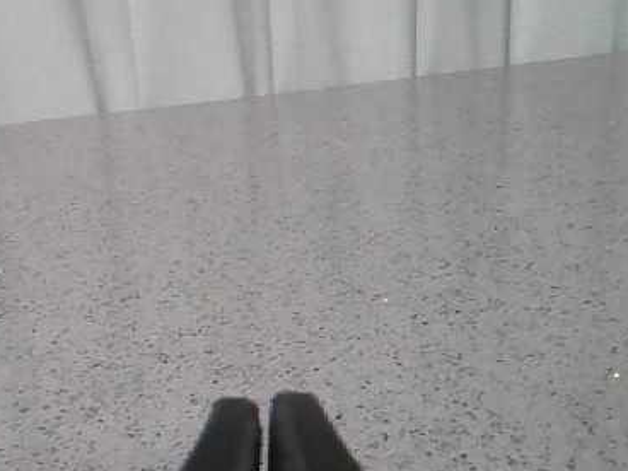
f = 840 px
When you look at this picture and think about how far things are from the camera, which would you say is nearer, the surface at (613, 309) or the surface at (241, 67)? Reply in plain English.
In the depth comparison of the surface at (613, 309) and the surface at (241, 67), the closer one is the surface at (613, 309).
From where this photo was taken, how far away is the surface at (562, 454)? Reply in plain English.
The surface at (562, 454) sits 28.0 centimeters from the camera.
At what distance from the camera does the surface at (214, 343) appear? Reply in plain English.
The range from the camera to the surface at (214, 343) is 35.3 centimeters.
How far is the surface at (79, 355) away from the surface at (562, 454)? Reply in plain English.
The segment joining the surface at (79, 355) and the surface at (562, 454) has a length of 19.3 centimeters.
